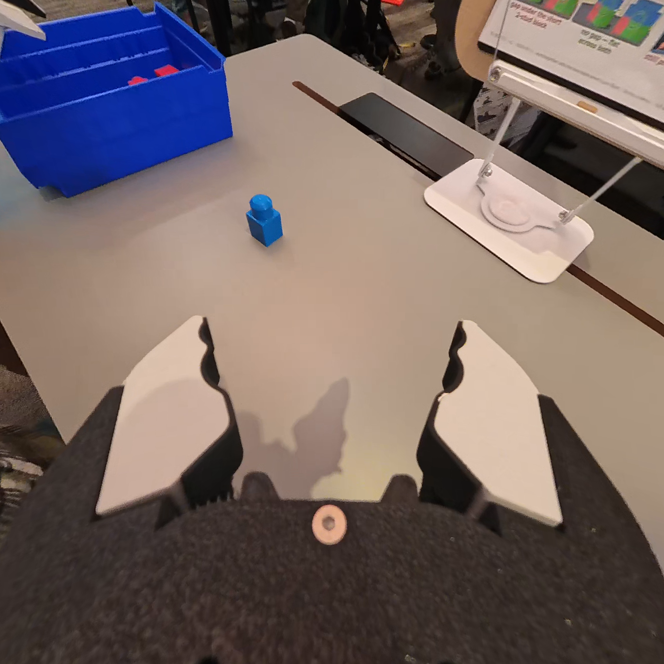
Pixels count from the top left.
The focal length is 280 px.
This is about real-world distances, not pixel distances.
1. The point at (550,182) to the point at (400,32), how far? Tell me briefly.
They're about 309 centimetres apart.
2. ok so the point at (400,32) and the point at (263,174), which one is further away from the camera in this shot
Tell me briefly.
The point at (400,32).
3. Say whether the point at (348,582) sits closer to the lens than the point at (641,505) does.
yep
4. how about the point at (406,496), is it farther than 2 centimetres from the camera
yep
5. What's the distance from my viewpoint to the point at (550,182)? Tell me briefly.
Roughly 47 centimetres from the viewpoint.
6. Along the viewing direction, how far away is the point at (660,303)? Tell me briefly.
It's 37 centimetres away.
